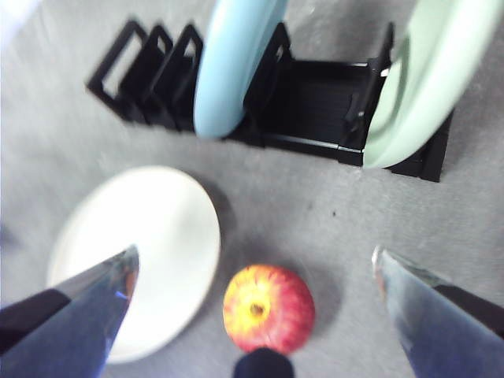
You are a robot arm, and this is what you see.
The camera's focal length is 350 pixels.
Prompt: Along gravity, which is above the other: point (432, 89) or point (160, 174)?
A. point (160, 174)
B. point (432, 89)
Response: B.

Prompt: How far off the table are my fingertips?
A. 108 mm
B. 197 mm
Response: B.

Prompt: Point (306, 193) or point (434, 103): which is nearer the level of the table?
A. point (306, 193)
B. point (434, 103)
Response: A.

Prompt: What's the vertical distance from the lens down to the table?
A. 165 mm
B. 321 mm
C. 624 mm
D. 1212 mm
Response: B.

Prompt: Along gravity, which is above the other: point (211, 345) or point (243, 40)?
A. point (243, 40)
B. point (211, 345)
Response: A.

